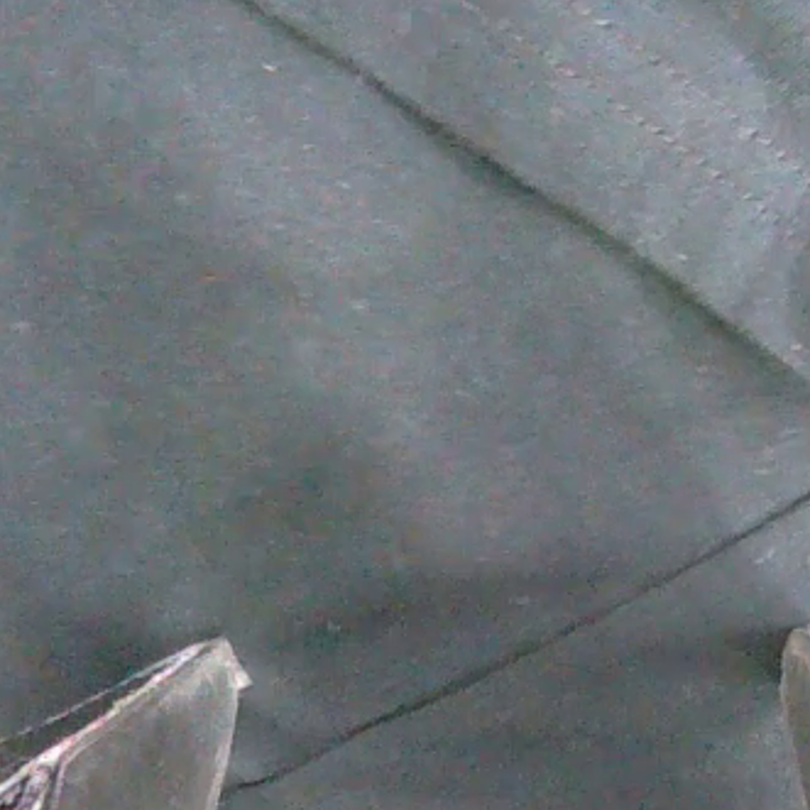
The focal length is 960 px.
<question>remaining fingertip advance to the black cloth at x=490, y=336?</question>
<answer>Roughly 2.5 centimetres.</answer>
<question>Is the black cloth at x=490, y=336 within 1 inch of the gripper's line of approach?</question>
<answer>No.</answer>
